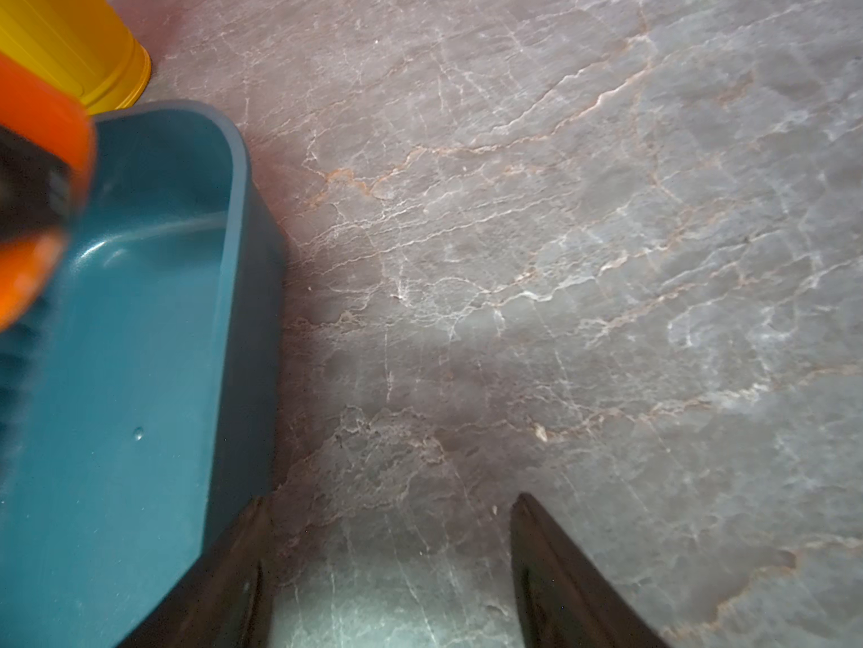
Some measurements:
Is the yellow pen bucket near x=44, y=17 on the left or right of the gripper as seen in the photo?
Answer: Left
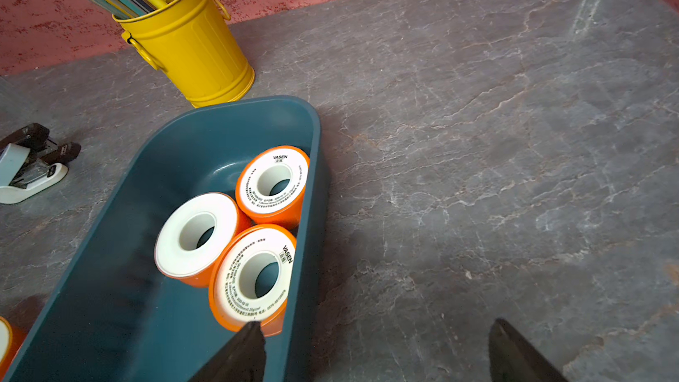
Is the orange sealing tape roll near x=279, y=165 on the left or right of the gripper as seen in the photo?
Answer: Left
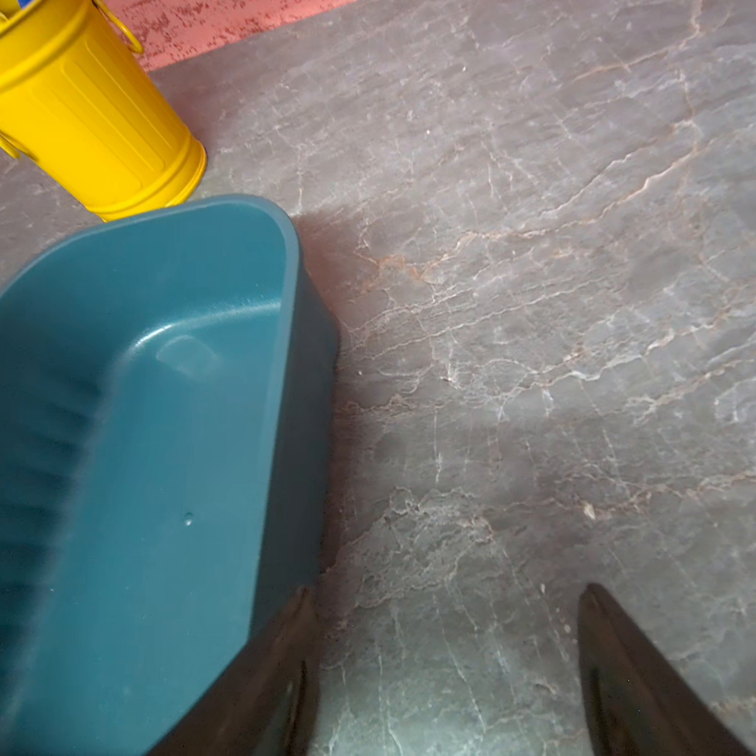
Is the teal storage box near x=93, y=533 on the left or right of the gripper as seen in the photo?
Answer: Left
